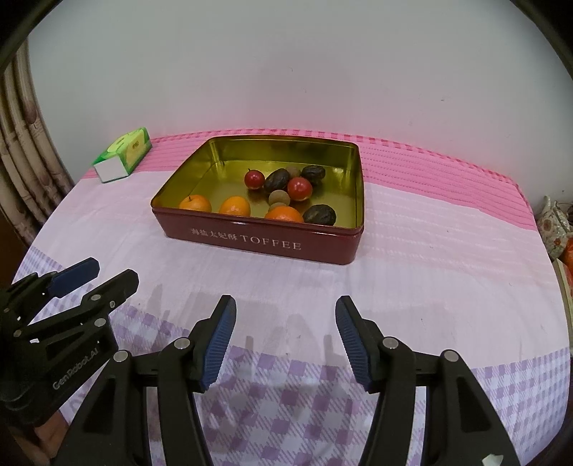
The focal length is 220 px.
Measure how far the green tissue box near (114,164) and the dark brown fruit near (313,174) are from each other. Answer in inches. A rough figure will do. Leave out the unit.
16
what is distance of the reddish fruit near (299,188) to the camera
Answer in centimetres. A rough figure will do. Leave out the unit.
26
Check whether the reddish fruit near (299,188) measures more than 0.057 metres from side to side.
no
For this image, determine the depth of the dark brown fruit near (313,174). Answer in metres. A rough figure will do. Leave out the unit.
0.28
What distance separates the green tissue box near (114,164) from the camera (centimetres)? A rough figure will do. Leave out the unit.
34
